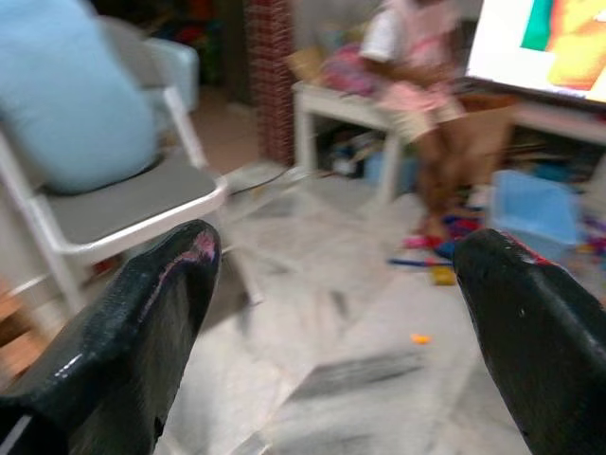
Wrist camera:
Q1. I'm trying to tell which is farther from the camera, point (537,325) or point (329,309).
A1. point (329,309)

Q2. Depth estimate for point (217,429), please. Answer in mm. Roughly is fine.
A2. 870

Q3. Guess how far point (50,57) is from the lens. Answer in mm. Roughly is fine.
A3. 832

Q4. does point (531,289) exceed 90 mm in distance from the camera
A4. no

Q5. So how far away from us is point (284,339) in this picture (mm)? Roughly is fine.
A5. 1048

Q6. What distance is point (390,388) from the camera at (mm)? Roughly is fine.
A6. 935

